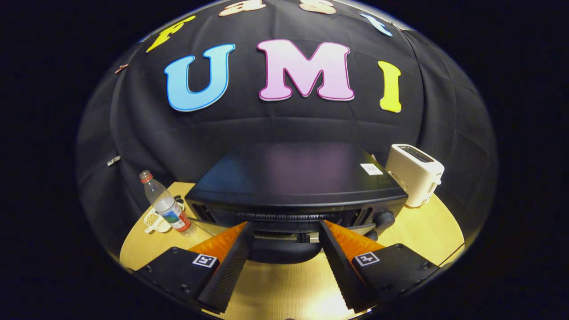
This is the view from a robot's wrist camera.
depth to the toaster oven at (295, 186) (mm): 189
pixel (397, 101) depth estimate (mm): 465
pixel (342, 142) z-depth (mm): 536
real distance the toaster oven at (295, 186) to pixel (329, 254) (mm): 111
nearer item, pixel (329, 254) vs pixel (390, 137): pixel (329, 254)
